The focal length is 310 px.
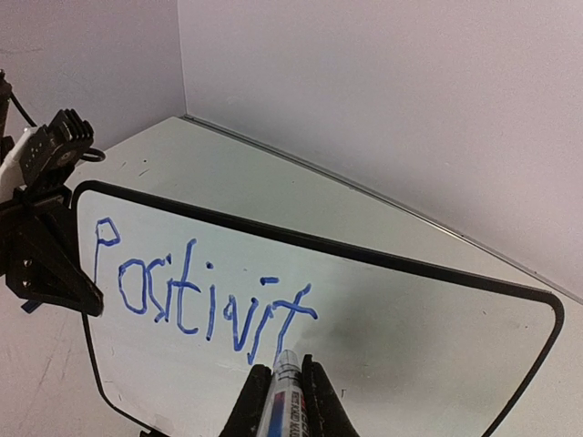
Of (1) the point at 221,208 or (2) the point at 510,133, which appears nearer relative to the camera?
(2) the point at 510,133

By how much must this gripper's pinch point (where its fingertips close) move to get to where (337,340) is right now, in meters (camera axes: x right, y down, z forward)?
(0.026, 0.012, 0.061)

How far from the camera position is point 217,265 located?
0.161m

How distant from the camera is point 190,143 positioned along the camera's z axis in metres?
0.618

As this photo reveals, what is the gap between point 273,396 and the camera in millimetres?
74

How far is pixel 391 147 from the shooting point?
1.561 ft

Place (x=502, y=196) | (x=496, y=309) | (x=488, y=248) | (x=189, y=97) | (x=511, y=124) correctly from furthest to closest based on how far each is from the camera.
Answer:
(x=189, y=97) > (x=488, y=248) > (x=502, y=196) > (x=511, y=124) > (x=496, y=309)

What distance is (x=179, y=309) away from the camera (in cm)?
17.4

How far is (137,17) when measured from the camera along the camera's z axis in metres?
0.523

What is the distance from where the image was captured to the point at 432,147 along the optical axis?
0.429m

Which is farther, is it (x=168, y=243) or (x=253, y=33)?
(x=253, y=33)

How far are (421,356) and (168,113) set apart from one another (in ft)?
2.551

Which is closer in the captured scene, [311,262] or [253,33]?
[311,262]

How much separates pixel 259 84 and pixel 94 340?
53.0 cm

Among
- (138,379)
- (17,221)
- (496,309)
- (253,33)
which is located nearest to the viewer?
(496,309)

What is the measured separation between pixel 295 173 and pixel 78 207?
0.411m

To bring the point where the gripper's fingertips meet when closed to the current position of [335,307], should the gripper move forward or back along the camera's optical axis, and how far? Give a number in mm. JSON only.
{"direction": "forward", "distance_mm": 57}

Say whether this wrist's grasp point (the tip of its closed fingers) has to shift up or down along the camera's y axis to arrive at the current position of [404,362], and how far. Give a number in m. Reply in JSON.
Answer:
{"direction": "down", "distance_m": 0.025}

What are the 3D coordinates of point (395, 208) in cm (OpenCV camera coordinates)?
(18.1, -2.0, 48.9)

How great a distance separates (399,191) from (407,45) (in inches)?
9.49

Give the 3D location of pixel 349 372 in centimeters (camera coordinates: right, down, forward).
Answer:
(3.6, 8.4, 15.9)

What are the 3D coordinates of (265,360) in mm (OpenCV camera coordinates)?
(-11, 80, 169)

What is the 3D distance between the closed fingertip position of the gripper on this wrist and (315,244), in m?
0.066

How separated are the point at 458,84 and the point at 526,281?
0.312 metres

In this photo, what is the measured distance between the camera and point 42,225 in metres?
0.173

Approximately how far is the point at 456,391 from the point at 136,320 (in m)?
0.206

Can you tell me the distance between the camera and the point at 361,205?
1.613 ft
